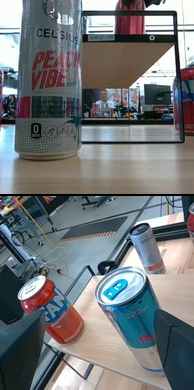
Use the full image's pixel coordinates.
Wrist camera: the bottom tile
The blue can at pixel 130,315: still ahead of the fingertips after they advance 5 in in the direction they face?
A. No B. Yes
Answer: A
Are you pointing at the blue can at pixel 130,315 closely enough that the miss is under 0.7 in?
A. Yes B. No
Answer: B
